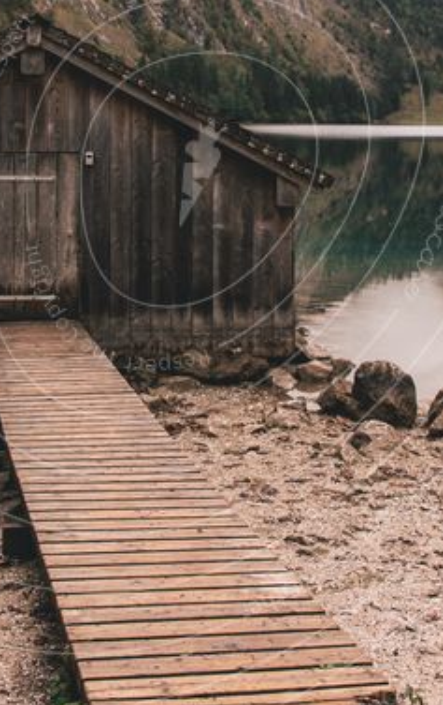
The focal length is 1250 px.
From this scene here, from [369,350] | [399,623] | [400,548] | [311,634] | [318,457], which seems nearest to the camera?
[311,634]

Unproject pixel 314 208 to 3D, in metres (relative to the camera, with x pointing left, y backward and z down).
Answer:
(-4.64, -61.47, -7.13)

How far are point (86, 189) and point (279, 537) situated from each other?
9.33 metres

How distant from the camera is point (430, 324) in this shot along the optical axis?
1287 inches

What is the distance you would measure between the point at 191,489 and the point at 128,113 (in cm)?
1033

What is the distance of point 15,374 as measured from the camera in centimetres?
1769

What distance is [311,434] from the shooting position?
1882cm

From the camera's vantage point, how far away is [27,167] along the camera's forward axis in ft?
68.4

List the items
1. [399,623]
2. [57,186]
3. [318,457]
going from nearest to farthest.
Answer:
1. [399,623]
2. [318,457]
3. [57,186]

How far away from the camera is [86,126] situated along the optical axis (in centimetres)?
2097

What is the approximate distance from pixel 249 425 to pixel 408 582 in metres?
7.08

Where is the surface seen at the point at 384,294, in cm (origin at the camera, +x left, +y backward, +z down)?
(-489, -3758, -175)

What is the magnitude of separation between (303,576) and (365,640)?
5.44ft

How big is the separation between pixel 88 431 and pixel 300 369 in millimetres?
8443

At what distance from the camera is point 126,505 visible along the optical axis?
11884mm

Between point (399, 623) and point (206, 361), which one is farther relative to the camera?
point (206, 361)

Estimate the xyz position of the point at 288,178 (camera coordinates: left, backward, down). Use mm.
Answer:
(-1196, -21934, -3079)

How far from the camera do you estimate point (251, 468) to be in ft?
55.4

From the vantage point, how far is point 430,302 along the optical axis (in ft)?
120

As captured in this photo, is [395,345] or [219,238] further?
[395,345]

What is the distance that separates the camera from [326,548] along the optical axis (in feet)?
44.0

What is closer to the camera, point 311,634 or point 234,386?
point 311,634

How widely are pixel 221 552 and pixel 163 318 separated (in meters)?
11.5
